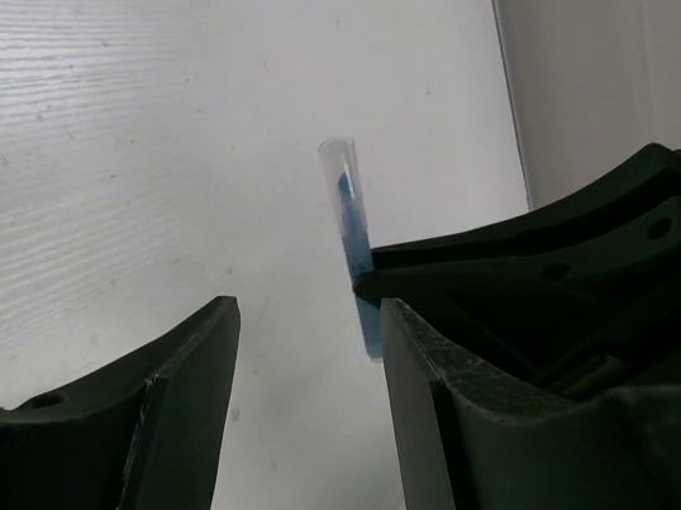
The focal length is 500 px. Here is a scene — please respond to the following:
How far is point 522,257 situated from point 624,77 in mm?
514

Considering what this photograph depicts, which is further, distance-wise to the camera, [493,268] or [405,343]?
[493,268]

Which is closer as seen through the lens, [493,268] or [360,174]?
[493,268]

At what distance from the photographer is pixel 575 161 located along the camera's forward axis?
0.638 m

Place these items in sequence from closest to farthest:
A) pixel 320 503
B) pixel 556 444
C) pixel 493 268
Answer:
pixel 556 444 < pixel 493 268 < pixel 320 503

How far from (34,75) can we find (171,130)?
6.6cm

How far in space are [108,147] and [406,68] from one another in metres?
0.275

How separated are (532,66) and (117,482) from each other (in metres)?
0.680

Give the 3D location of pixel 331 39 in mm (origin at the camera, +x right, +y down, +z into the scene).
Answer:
(-7, -154, 353)

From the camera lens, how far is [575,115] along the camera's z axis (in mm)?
618

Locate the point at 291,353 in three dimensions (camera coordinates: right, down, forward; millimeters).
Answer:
(-31, 63, 318)

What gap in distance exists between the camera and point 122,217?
23.8 centimetres

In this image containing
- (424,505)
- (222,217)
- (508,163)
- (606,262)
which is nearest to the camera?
(424,505)

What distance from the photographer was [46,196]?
21.2 cm

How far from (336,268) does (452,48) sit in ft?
0.901

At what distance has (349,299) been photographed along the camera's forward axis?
36.3cm

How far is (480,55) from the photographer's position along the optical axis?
530mm

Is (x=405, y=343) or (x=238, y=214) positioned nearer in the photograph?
(x=405, y=343)

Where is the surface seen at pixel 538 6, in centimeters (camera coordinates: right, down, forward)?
(23.9, -30.0, 59.8)

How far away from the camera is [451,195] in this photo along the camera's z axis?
1.556ft

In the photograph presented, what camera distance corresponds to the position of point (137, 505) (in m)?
0.071

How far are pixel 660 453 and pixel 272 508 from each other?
0.313 metres

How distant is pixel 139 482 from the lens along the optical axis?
0.072m
